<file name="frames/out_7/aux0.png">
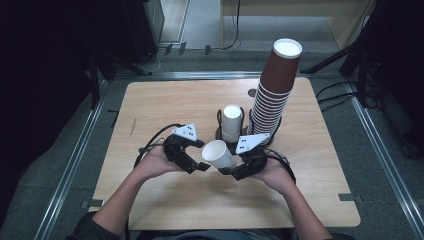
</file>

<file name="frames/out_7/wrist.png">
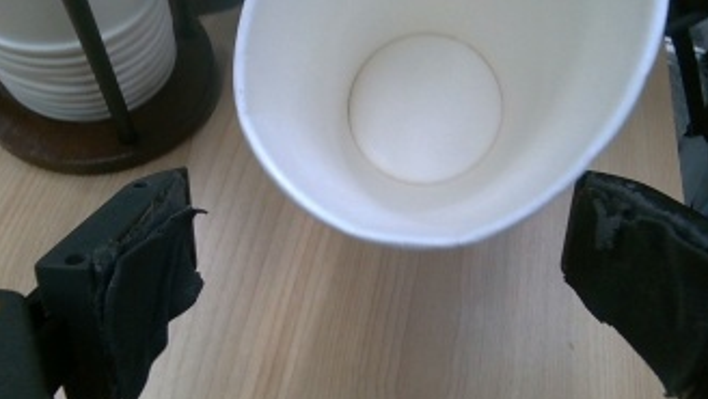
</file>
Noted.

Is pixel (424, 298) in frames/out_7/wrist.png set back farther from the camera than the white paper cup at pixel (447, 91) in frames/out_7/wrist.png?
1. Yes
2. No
1
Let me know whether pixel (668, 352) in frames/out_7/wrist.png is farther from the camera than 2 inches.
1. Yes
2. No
1
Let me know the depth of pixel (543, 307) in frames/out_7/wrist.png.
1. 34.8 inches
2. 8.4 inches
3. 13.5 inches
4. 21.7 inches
2
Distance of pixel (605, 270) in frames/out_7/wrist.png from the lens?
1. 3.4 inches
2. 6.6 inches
1
